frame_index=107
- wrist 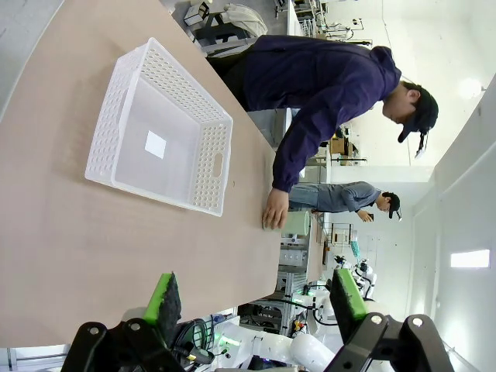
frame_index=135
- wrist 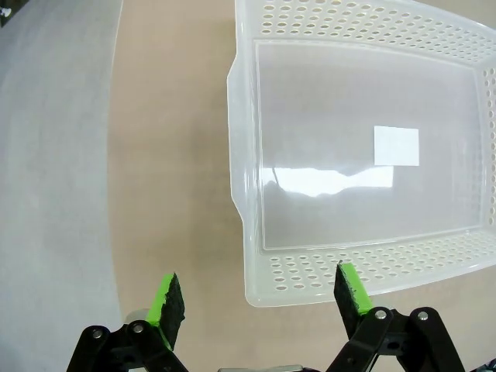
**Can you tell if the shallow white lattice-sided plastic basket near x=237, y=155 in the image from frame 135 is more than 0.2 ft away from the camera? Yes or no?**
Yes.

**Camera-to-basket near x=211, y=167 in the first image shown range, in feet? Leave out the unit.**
1.8

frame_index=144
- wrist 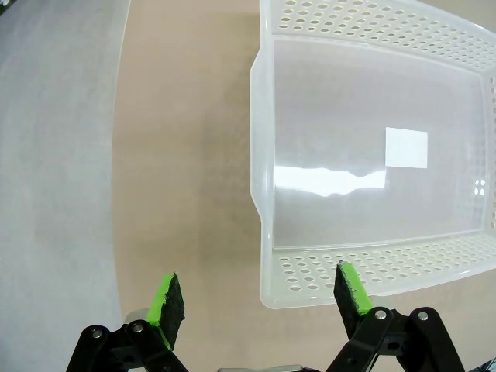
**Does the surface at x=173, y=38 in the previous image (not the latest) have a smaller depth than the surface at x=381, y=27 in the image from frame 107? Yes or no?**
Yes.

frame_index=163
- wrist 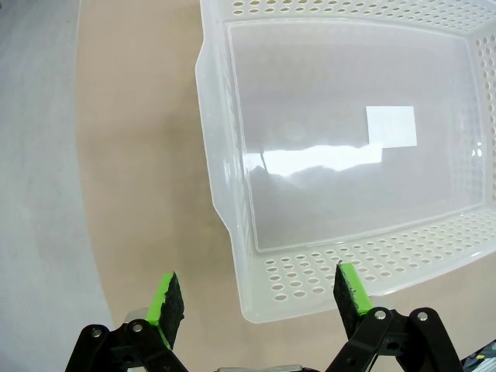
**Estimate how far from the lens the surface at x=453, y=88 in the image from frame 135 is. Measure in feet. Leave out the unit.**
0.7

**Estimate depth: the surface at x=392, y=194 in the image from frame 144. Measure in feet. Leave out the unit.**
0.8

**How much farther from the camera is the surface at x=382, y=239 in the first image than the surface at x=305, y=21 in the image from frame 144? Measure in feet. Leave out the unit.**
13.3

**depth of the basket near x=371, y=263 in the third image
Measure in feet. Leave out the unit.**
0.7

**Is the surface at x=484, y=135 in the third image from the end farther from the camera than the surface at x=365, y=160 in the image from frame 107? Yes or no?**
No.

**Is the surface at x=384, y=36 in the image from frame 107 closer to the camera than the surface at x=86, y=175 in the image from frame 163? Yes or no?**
No.

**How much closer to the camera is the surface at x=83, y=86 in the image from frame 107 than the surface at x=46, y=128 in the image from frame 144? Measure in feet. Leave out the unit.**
1.6

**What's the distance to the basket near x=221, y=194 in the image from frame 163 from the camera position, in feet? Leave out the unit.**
0.5

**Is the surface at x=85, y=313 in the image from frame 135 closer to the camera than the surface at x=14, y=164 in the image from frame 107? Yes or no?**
No.

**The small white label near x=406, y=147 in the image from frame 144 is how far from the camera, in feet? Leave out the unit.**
0.8

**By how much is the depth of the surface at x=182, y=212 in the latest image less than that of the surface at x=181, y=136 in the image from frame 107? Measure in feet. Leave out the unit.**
1.1

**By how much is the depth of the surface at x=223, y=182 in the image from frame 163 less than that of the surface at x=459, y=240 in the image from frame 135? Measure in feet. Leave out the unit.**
0.3

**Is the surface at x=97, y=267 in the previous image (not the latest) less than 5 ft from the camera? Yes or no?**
Yes.

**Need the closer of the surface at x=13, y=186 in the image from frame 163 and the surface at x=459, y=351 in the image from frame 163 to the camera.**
surface at x=459, y=351 in the image from frame 163

